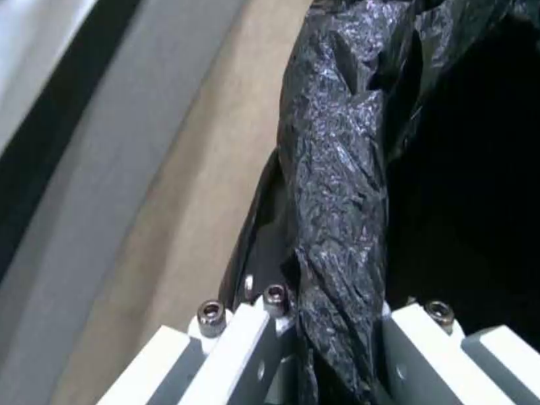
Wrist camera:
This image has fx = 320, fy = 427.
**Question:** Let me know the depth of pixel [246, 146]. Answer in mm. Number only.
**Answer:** 549

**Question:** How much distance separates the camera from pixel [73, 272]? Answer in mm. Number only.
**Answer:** 419

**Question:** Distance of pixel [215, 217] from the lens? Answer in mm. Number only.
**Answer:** 503

